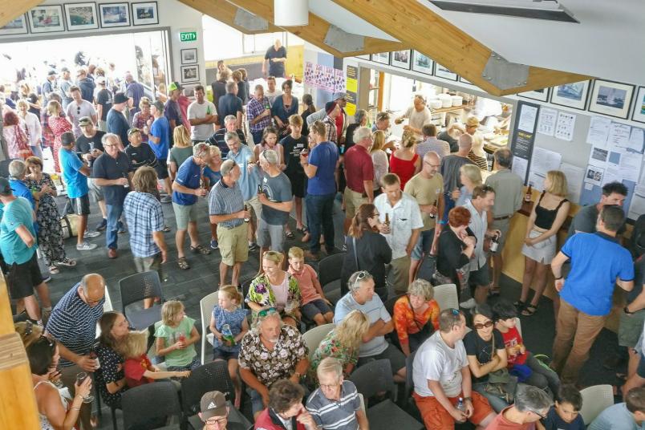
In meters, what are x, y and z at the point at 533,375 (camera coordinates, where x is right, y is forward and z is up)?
(1.69, 4.49, -1.29)

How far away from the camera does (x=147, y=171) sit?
18.5ft

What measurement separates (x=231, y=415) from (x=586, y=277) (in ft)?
10.2

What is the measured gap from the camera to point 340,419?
3.75 metres

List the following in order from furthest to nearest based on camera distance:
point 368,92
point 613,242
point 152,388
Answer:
point 368,92
point 613,242
point 152,388

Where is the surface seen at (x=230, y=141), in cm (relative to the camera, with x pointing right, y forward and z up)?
(-112, 685, 90)

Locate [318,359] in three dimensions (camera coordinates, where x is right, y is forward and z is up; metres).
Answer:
(-0.03, 4.25, -1.10)

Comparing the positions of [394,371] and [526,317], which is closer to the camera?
[394,371]

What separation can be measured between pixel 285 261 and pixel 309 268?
1.61 m

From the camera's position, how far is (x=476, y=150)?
7.86 meters

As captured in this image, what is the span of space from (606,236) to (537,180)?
7.30ft

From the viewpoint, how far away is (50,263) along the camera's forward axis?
22.3 feet

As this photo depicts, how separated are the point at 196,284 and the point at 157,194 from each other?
132cm

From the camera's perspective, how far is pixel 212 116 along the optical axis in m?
9.65

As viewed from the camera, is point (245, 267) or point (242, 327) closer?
point (242, 327)

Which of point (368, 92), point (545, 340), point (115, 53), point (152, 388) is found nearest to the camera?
point (152, 388)

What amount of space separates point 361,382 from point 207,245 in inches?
160

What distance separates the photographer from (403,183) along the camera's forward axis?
7398 mm

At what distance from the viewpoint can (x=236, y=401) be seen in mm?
4578

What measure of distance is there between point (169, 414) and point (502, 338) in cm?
258

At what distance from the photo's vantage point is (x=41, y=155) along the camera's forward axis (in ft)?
33.2

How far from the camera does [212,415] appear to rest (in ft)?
11.4

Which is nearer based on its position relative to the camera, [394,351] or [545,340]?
[394,351]
